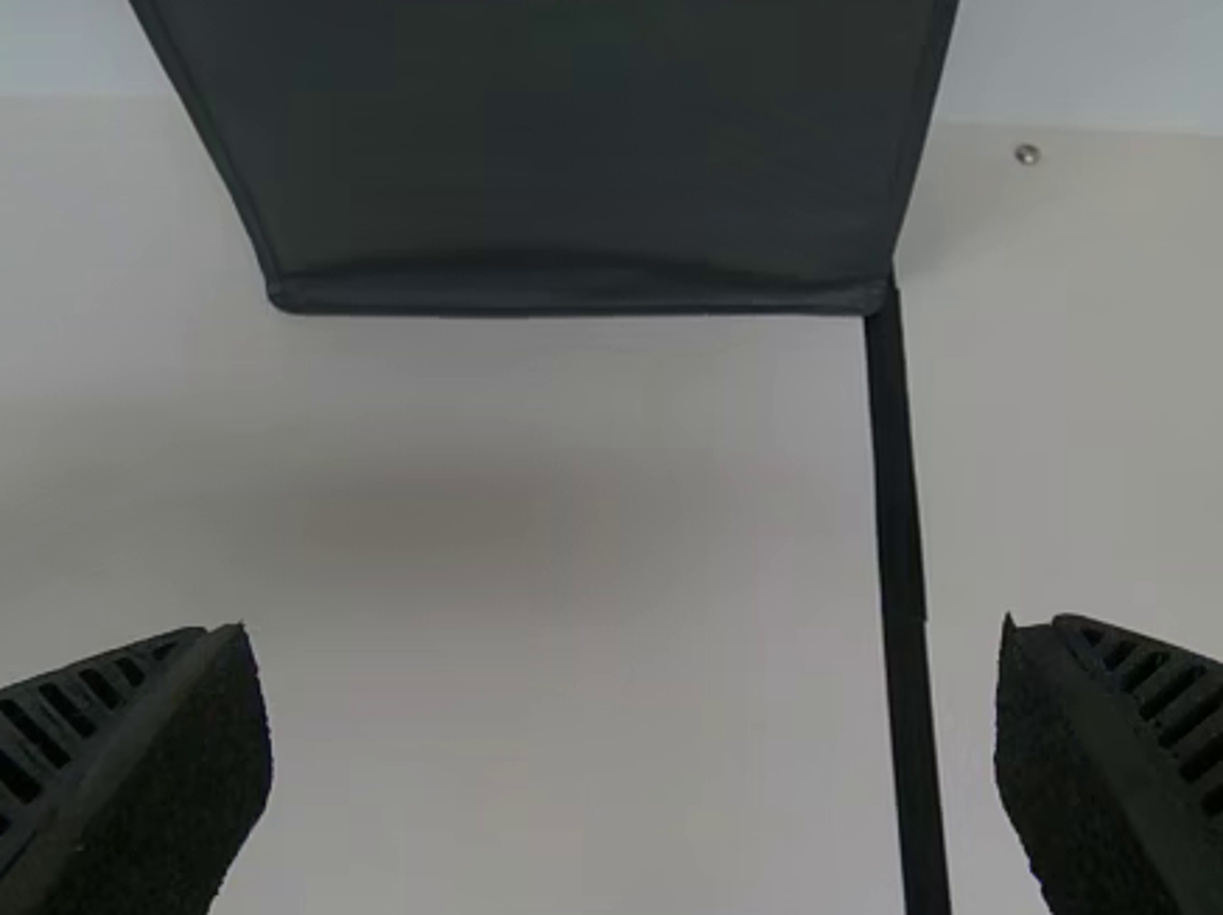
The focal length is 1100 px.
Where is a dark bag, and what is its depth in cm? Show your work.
Pixel: (463, 113)
Edge pixels: (191, 111), (927, 111)
Size in pixels = 927 − 191 = 736 px
True size ≈ 28.8 cm
Depth = focal length × true size ÷ size in pixels = 1100 × 28.8 ÷ 736 = 43.0 cm
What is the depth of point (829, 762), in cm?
44.5
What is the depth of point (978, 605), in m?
0.48
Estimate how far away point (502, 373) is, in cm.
51.6
